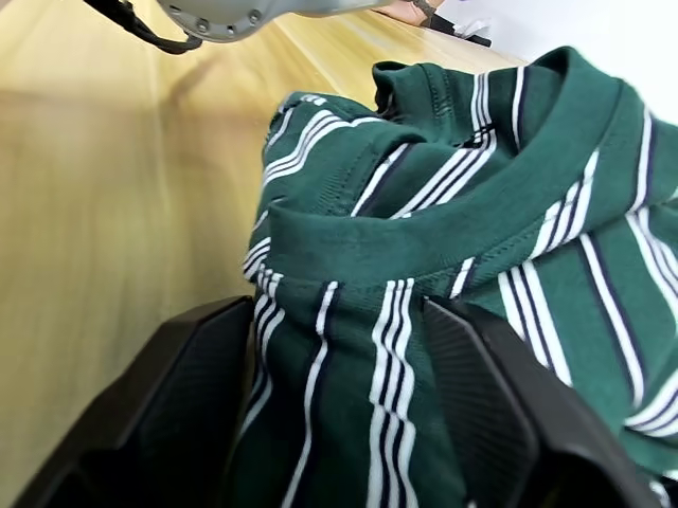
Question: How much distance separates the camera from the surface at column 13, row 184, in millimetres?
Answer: 119 millimetres

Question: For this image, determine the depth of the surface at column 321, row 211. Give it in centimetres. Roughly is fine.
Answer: 13 centimetres

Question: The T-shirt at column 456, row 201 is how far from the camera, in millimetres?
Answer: 104 millimetres

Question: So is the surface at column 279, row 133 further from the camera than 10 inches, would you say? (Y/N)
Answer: N

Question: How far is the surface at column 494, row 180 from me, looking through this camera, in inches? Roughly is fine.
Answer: 4 inches

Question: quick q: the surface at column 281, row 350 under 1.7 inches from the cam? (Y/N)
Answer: N

